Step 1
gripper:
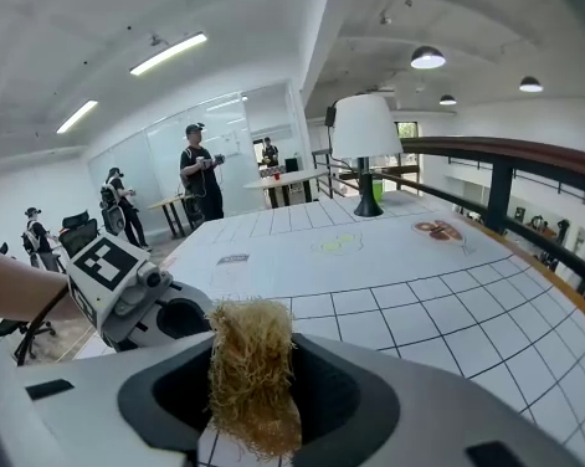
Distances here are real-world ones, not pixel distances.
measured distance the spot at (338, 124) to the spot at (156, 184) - 4410 mm
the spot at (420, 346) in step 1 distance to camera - 198 mm
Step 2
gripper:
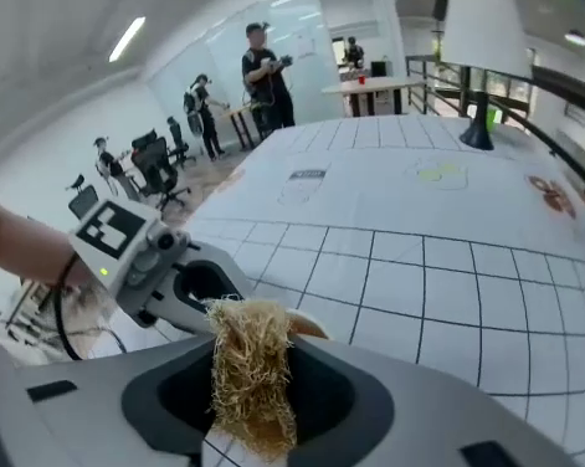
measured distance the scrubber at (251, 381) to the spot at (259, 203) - 375 mm
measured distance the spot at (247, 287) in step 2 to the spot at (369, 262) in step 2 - 158 mm
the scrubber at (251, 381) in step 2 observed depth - 71 mm
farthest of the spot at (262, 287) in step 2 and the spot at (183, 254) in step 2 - The spot at (262, 287) in step 2
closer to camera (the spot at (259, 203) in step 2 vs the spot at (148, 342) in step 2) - The spot at (148, 342) in step 2
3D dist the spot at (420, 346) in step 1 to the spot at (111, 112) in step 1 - 5669 mm
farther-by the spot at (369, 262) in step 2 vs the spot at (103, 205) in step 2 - 110 mm
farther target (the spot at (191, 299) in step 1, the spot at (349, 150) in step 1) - The spot at (349, 150) in step 1
